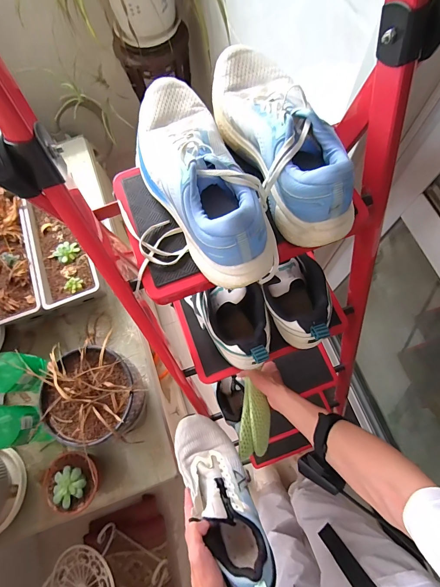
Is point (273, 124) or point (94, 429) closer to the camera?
point (273, 124)

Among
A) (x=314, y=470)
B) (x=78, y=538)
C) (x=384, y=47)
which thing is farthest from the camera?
(x=78, y=538)

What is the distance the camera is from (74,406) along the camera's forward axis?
0.788 metres

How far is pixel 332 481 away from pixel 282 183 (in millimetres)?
430

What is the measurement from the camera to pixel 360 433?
0.428 meters

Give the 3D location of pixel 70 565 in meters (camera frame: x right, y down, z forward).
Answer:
(-0.434, 0.791, 0.892)

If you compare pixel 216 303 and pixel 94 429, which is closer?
pixel 216 303

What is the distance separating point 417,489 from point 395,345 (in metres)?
0.892

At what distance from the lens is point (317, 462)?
0.474m

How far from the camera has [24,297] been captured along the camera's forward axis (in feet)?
3.128

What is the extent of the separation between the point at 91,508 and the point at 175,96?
3.222 ft

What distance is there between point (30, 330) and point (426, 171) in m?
1.150

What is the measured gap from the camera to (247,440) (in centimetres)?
59.3

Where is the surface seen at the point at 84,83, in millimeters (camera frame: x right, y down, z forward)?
(-493, -767, 1118)

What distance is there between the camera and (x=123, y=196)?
1.361ft

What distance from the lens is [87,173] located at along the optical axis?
122.1 cm

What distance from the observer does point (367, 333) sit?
1.172m

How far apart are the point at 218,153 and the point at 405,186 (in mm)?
402

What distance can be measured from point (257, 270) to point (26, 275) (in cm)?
90.5

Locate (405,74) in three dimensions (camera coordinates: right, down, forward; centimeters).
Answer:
(17.5, -20.6, 28.9)

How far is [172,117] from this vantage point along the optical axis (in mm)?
381

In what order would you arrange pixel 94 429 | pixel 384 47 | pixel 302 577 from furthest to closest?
pixel 94 429 > pixel 302 577 > pixel 384 47

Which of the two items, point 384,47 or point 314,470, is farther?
point 314,470
